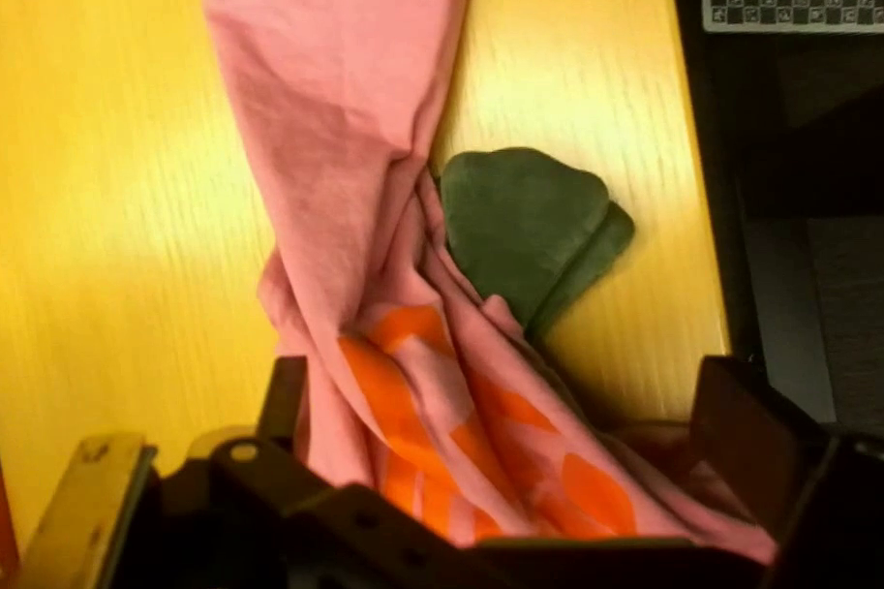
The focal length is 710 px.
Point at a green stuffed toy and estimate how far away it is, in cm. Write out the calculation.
Pixel: (520, 227)
Edges: (457, 155), (591, 286)
Size in the image = sqrt((591 - 457)^2 + (286 - 155)^2) = 187 px
Actual size: about 7.8 cm
Distance from the camera = focal length * actual size / size in the image = 710 * 7.8 / 187 = 29.6 cm
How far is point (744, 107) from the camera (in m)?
0.949
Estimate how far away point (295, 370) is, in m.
0.148
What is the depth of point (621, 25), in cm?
29.9
